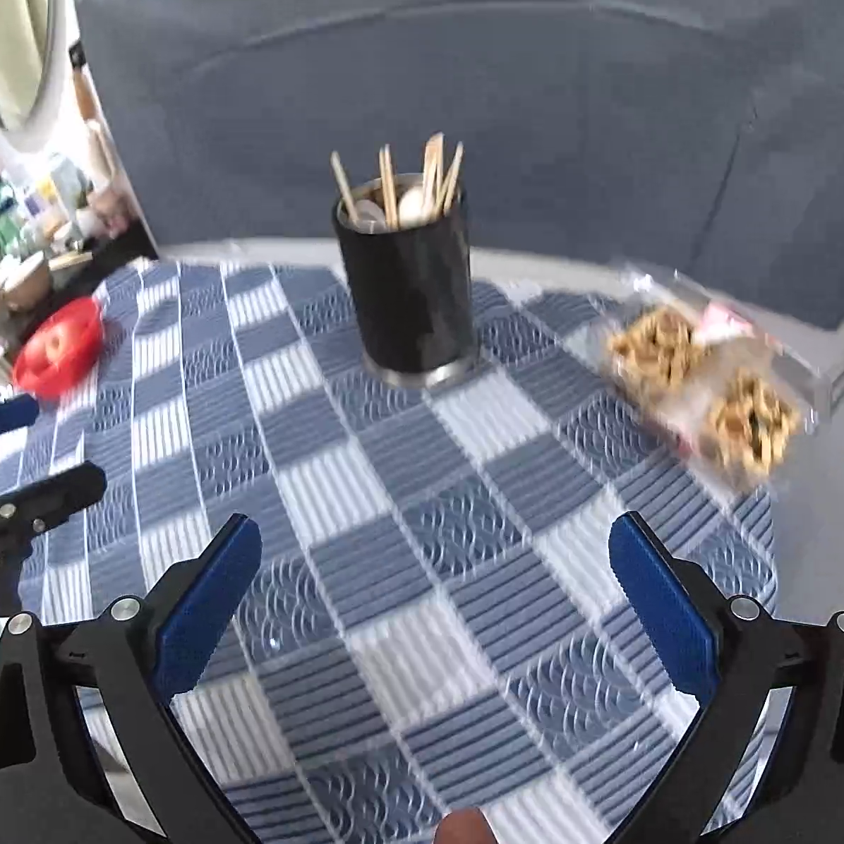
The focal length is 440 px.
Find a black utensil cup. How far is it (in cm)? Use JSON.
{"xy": [408, 278], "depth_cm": 31.4}
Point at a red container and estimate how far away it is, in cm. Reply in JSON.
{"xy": [63, 348], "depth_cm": 42.6}
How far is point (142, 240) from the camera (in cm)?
70.3
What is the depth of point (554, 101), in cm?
35.2
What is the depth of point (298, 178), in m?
0.523
